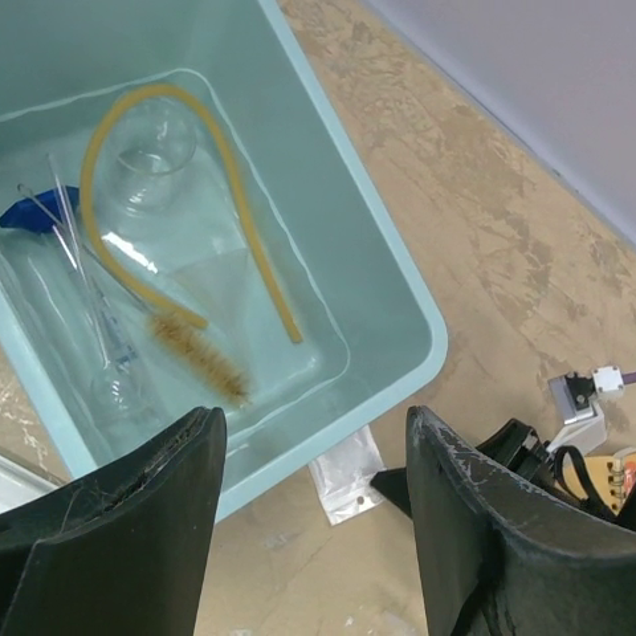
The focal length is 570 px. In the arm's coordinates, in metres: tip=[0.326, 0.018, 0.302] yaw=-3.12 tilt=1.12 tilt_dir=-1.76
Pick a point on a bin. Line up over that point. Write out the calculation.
Bin: at (323, 225)
Where the gripper would land: (169, 448)
Offset right in the picture: about 0.078 m
Offset up in the picture: about 0.147 m
Picture right, in the arm's axes = (cos(yaw), sin(yaw)) = (cos(-3.12), sin(-3.12)) = (-1.000, -0.022)
Picture up, in the arm's axes = (-sin(yaw), cos(yaw)) = (0.022, -1.000)
Move = offset right * picture right + offset up * picture up = 0.078 * (-1.000, -0.022) + 0.147 * (0.022, -1.000) = (-0.075, -0.149) m
Goal = tip + move = (0.326, 0.018) + (-0.075, -0.149) = (0.251, -0.131) m
Length of the move = sqrt((-0.075)^2 + (-0.149)^2) = 0.167 m
Lined up before the move (within 0.02 m)? 0.167 >= 0.02, so no
